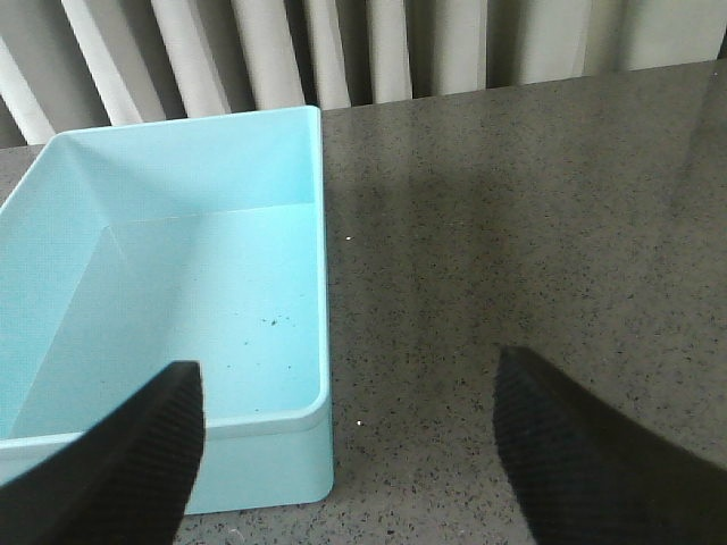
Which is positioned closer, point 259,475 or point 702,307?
point 259,475

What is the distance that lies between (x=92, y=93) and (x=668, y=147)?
26.14 inches

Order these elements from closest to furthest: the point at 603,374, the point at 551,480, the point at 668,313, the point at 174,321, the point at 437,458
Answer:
1. the point at 551,480
2. the point at 437,458
3. the point at 603,374
4. the point at 668,313
5. the point at 174,321

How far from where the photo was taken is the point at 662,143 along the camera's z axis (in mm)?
580

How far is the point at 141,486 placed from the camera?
0.082 meters

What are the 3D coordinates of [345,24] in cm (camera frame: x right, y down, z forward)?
(-2.2, -26.1, 65.4)

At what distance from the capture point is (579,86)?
0.686 m

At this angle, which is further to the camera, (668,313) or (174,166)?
(174,166)

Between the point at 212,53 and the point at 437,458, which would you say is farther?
the point at 212,53

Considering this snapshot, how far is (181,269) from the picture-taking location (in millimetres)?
496

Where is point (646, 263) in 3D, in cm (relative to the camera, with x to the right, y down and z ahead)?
(22.8, 1.3, 45.3)

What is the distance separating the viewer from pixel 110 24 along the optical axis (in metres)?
0.615

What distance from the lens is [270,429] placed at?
263 millimetres

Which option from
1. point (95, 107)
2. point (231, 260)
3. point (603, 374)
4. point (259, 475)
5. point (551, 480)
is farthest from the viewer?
point (95, 107)

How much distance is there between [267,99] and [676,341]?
0.516 meters

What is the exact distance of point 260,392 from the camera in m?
0.389

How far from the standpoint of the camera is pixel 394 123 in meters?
0.666

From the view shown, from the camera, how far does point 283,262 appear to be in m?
0.490

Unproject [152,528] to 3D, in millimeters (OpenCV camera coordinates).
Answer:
(-32, 43, 86)

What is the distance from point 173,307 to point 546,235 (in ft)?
1.066

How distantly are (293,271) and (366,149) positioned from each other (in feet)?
0.684

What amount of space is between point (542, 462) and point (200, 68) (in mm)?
650

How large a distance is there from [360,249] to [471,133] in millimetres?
225
